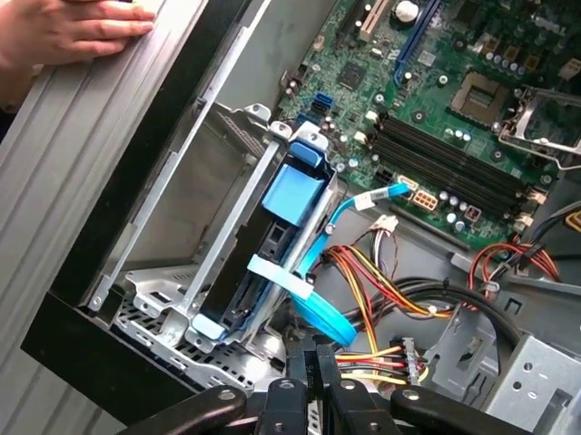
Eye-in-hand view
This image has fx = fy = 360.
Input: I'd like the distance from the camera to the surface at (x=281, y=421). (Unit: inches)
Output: approximately 3.5 inches
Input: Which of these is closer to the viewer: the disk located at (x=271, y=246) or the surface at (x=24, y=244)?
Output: the disk located at (x=271, y=246)
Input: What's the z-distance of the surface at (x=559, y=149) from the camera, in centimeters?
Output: approximately 28.4 centimeters
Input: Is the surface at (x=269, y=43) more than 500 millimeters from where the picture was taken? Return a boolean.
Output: false
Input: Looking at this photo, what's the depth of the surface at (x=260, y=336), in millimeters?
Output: approximately 272 millimeters
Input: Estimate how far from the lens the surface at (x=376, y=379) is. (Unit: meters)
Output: approximately 0.157 meters
